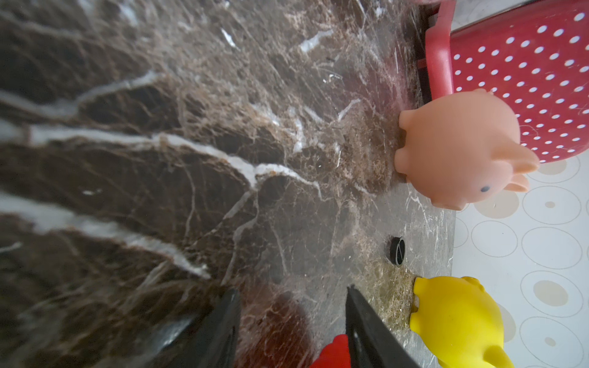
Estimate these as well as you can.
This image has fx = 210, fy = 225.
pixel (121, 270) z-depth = 68 mm
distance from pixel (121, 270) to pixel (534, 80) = 424 mm
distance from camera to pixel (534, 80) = 252 mm
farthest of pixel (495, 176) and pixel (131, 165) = pixel (495, 176)
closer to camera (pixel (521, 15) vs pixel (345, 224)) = pixel (345, 224)
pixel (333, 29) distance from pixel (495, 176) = 190 mm
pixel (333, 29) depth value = 150 mm
